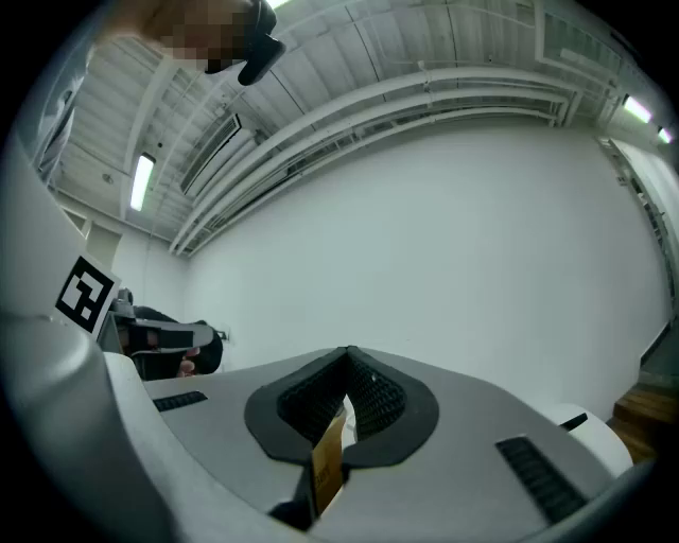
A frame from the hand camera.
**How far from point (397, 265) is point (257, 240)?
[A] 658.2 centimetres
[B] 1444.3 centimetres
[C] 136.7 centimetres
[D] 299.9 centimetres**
[C]

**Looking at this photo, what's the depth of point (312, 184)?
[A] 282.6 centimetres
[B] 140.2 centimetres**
[B]

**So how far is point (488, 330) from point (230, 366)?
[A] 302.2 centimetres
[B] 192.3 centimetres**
[B]

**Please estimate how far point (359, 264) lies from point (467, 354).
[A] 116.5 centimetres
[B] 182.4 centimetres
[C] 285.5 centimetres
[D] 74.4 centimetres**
[D]

